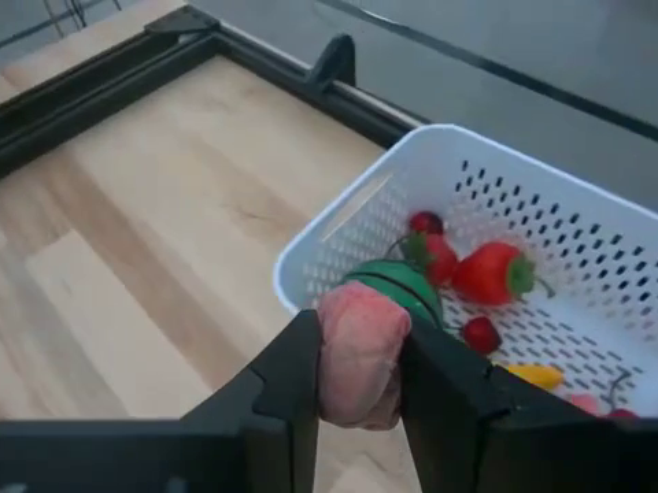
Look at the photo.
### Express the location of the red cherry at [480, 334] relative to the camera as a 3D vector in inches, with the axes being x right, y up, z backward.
(3.8, -1.9, -10.0)

